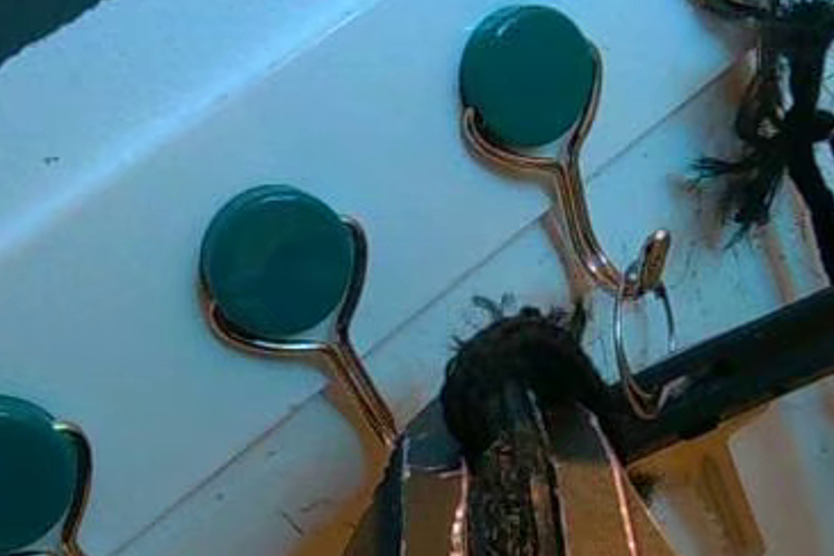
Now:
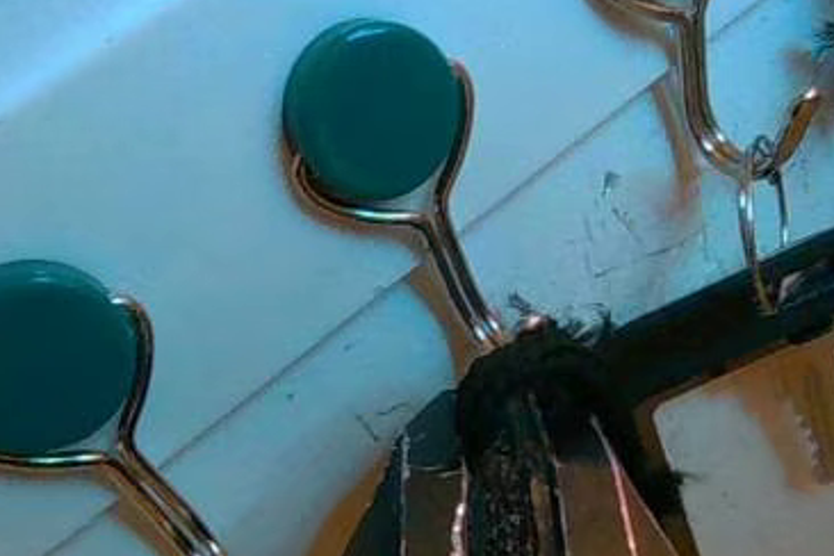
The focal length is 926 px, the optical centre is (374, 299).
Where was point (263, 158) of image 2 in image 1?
[185, 304]
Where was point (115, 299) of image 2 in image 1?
[58, 425]
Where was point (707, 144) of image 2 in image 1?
[591, 266]
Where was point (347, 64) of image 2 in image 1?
[253, 226]
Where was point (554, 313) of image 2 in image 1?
hidden
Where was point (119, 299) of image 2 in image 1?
[62, 425]
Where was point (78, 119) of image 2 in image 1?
[26, 279]
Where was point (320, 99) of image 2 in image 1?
[230, 255]
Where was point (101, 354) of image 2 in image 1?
[46, 472]
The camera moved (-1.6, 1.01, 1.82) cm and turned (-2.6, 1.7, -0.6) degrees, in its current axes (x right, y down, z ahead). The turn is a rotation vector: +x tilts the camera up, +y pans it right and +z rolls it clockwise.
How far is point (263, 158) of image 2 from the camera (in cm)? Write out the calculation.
In image 1: (185, 304)
Lens distortion: small
Without the rotation = (185, 304) rotated by (2.6, -1.7, 0.6) degrees = (156, 260)
Disparity in x = 156 − 263 = -107 px
Pixels from centre = 156 − 374 = -218 px
Depth = (focal length × move right − pixels from centre × move ahead) ÷ disparity = (926 × (-1.6) − (-218) × 1.82) ÷ (-107) = (-1481.6 − (-396.76)) ÷ (-107) = -1084.84 ÷ (-107) = 10.1 cm
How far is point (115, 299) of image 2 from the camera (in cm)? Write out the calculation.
In image 1: (58, 425)
Lens distortion: small
Without the rotation = (58, 425) rotated by (2.6, -1.7, 0.6) degrees = (28, 380)
Disparity in x = 28 − 115 = -87 px
Pixels from centre = 28 − 374 = -346 px
Depth = (focal length × move right − pixels from centre × move ahead) ÷ disparity = (926 × (-1.6) − (-346) × 1.82) ÷ (-87) = (-1481.6 − (-629.72)) ÷ (-87) = -851.88 ÷ (-87) = 9.8 cm
